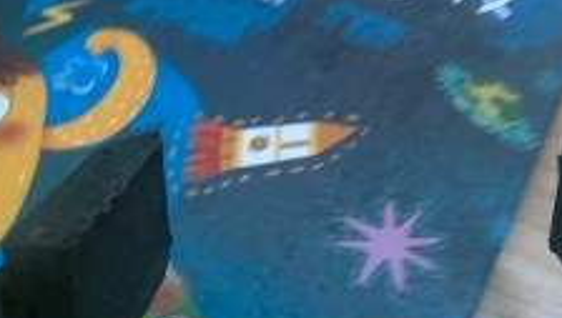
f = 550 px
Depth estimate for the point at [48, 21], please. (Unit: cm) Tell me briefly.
Roughly 17.1 cm from the viewpoint.
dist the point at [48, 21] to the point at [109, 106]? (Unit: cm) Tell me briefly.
4.4 cm
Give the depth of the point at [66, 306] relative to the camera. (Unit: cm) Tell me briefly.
Maybe 6.7 cm.
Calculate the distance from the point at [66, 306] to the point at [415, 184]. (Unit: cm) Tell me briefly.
8.2 cm
